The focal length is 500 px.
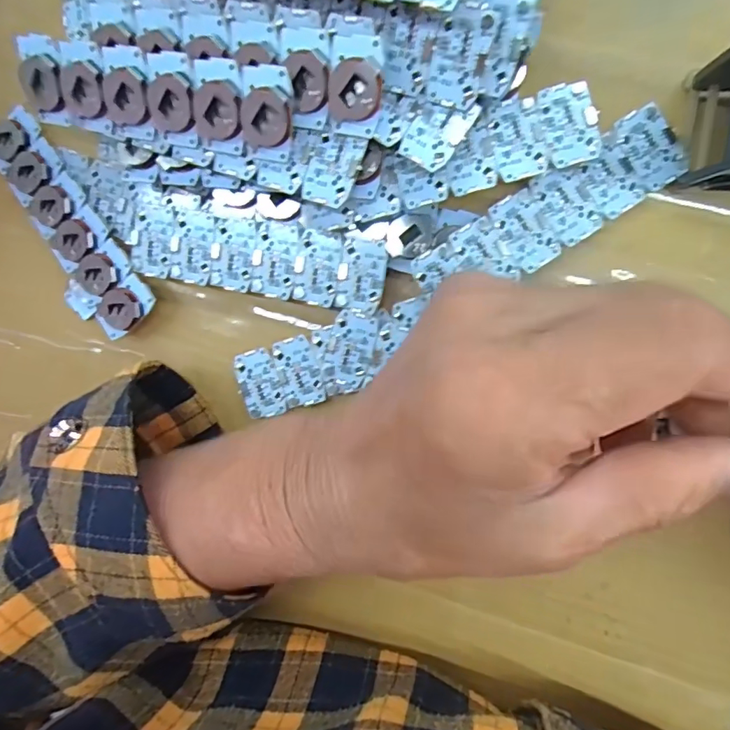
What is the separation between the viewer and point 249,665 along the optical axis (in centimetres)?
21.0

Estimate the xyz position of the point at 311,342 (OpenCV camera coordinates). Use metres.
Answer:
(-0.023, -0.009, 0.213)

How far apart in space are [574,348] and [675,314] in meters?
0.02

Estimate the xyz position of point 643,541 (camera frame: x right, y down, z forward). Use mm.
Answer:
(116, 73, 204)

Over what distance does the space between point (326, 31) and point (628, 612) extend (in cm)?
24.9

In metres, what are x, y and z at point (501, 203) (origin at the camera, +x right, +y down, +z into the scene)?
(0.053, -0.063, 0.191)

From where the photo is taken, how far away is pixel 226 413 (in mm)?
225

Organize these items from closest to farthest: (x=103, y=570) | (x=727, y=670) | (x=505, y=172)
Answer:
(x=103, y=570), (x=505, y=172), (x=727, y=670)

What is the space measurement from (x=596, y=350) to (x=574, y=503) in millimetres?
44

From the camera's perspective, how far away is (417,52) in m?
0.17

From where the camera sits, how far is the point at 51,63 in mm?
182

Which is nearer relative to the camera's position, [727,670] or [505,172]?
[505,172]

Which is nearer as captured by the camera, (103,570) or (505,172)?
(103,570)

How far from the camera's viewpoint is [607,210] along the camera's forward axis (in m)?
0.19

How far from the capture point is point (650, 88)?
184 millimetres

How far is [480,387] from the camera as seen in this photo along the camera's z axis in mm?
95

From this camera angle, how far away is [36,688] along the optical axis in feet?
0.59

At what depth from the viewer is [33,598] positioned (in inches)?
6.71

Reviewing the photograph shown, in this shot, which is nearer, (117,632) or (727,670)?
(117,632)

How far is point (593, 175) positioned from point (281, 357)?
0.14 meters

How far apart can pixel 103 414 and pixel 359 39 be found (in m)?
0.15

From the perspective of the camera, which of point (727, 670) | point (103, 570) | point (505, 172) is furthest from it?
point (727, 670)

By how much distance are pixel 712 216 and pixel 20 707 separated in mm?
318
